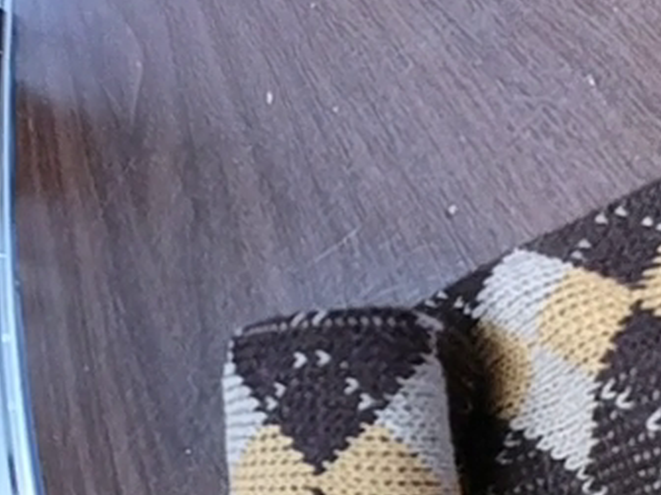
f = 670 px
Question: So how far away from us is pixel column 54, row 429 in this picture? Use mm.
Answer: 182 millimeters

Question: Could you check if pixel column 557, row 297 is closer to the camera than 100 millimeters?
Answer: Yes

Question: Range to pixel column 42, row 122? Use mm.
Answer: 253 millimeters

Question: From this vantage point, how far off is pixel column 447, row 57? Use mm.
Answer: 118 millimeters

